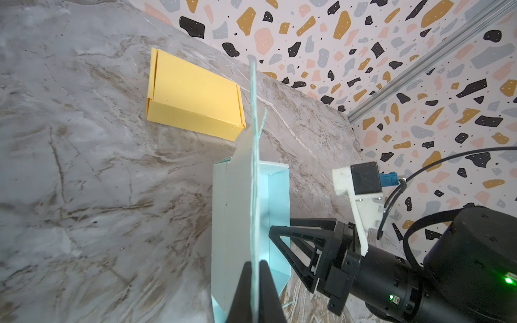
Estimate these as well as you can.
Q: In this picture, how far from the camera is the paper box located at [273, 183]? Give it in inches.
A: 10.9 inches
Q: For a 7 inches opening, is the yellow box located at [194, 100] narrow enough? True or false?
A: True
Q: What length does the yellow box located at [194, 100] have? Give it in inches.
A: 6.0 inches
